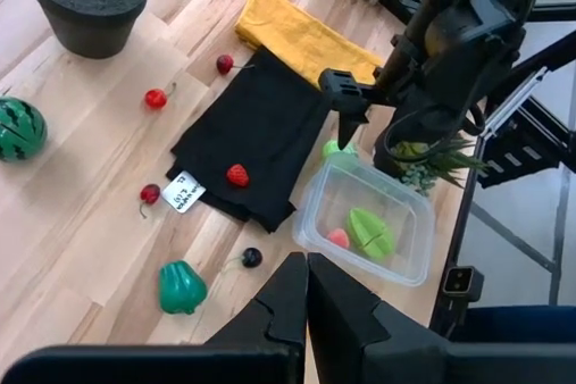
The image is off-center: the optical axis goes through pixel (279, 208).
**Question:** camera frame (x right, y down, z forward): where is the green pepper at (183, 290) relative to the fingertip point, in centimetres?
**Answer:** (-10.8, 6.6, 26.9)

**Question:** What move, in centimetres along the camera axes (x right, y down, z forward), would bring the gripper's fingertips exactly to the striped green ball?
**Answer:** (-25.9, -9.4, 22.4)

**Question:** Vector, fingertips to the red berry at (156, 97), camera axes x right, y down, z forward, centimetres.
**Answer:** (-15.7, -15.2, 33.0)

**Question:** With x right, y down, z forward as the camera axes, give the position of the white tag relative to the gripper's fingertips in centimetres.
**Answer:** (-12.4, -3.9, 33.2)

